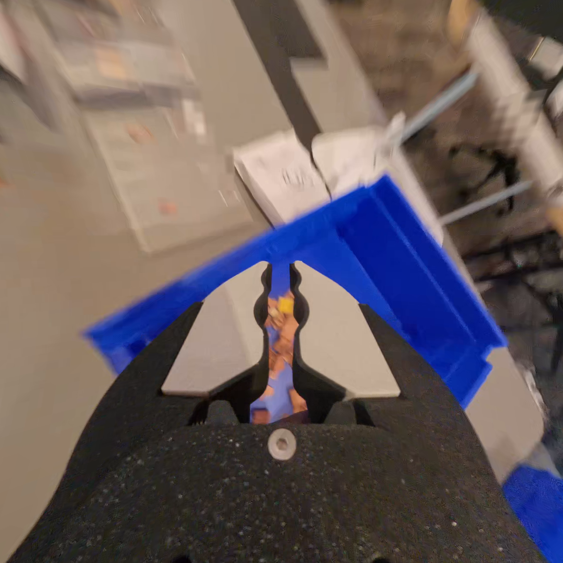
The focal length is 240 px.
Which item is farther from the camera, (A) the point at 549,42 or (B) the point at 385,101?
(B) the point at 385,101

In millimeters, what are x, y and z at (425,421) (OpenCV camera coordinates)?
(35, 34, 58)

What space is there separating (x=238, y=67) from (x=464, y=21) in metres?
0.277

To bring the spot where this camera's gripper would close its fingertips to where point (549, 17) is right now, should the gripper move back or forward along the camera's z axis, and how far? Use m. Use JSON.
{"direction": "forward", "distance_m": 0.069}

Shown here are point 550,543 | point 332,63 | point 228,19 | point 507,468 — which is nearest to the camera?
point 550,543

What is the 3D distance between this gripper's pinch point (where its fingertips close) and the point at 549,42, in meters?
0.327

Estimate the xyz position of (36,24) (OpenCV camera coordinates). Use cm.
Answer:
(-27.8, -29.1, 26.8)

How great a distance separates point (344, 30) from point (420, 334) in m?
2.508

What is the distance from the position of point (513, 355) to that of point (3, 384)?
217.9 centimetres

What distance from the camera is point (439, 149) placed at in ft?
5.906

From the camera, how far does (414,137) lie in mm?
1743

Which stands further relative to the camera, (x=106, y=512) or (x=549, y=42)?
(x=549, y=42)

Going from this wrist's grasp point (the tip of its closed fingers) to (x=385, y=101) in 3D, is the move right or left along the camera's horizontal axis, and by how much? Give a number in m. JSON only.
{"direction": "right", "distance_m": 0.776}

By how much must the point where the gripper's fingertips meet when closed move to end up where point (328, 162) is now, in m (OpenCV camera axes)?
(0.069, -0.166, 0.203)

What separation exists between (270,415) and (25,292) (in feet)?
0.822

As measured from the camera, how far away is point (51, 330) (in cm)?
20.8

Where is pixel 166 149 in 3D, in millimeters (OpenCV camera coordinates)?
(-135, -155, 277)

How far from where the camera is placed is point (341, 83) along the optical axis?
403 mm

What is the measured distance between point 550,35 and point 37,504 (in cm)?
58.4

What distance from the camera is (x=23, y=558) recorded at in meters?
0.038

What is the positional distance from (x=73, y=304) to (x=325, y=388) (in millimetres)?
253

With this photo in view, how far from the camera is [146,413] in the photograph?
58 millimetres

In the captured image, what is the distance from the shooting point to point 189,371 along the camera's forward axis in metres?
0.068

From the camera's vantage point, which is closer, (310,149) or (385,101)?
(310,149)

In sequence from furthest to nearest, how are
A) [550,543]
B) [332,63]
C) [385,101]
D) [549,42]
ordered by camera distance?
[385,101] → [332,63] → [550,543] → [549,42]

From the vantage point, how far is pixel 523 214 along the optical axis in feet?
6.309

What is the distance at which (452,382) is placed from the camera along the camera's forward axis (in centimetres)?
22.3
